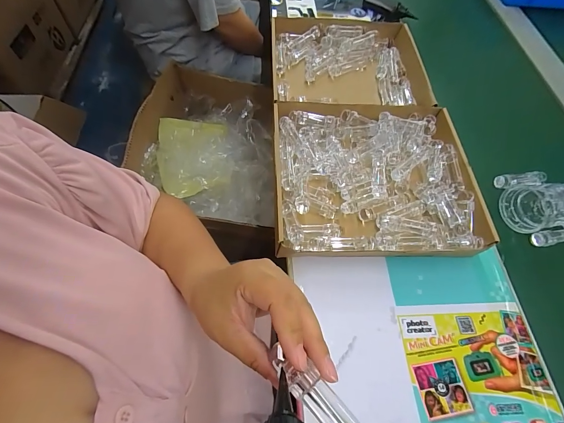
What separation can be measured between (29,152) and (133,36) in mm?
721

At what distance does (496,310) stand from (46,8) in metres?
2.022

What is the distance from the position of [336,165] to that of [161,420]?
0.414m

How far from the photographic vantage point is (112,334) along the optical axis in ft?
0.740

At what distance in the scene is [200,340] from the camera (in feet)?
1.019

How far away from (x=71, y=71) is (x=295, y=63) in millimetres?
1664

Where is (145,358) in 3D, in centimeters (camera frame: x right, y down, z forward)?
(-11.3, 12.1, 24.2)

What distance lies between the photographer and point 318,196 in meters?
0.487

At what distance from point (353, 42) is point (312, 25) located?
100 millimetres

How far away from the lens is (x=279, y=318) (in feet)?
0.613

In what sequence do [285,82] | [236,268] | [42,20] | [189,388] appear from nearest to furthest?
[236,268]
[189,388]
[285,82]
[42,20]

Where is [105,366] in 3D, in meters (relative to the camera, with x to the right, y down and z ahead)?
(-0.129, 0.112, 0.212)

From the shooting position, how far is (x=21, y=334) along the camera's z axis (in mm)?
182

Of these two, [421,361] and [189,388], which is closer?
[189,388]

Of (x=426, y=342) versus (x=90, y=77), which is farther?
(x=90, y=77)

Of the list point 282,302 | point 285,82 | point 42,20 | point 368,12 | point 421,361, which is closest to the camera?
point 282,302

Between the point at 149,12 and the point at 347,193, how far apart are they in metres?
0.688

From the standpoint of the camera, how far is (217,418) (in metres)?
0.344

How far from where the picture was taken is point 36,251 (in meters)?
0.203

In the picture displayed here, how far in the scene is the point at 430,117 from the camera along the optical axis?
558 millimetres

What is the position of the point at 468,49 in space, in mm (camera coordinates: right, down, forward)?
(673, -586, 1097)

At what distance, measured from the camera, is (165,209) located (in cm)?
35.6

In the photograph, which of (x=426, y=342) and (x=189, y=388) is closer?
(x=189, y=388)
